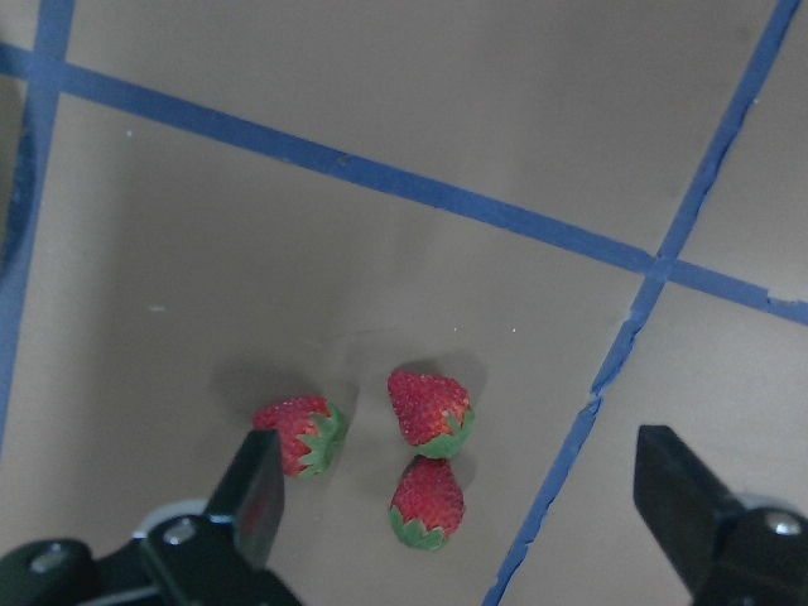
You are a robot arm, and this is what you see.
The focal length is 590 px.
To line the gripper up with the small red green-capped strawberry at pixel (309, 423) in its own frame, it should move 5.2 cm left and 2.1 cm down.
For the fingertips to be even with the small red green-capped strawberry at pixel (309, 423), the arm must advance 6.0 cm.
